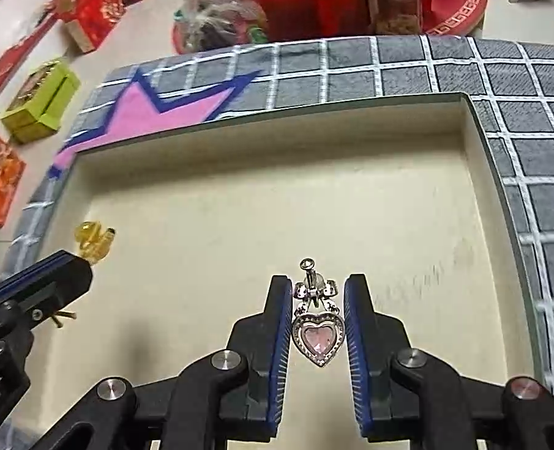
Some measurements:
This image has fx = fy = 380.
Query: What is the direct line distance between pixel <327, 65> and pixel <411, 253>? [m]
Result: 0.180 meters
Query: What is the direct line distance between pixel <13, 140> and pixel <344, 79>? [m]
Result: 1.820 meters
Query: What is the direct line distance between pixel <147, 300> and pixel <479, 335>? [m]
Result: 0.188 meters
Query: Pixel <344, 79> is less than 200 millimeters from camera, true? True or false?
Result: false
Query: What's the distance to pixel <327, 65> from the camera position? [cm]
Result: 28.9 centimeters
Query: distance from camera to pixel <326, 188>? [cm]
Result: 22.5 centimeters
